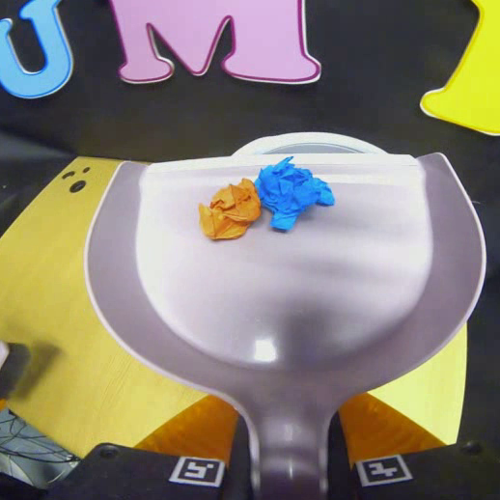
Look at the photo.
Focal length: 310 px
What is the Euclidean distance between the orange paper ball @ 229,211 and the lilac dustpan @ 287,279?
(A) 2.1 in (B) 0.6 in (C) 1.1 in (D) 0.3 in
A

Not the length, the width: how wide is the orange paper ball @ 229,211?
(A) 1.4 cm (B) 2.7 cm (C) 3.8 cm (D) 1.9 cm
C

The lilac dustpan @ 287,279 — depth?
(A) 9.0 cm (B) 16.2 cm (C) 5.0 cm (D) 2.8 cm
B

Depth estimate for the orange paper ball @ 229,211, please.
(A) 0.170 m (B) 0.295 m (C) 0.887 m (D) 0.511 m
A

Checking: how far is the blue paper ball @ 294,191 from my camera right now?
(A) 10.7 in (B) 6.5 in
B

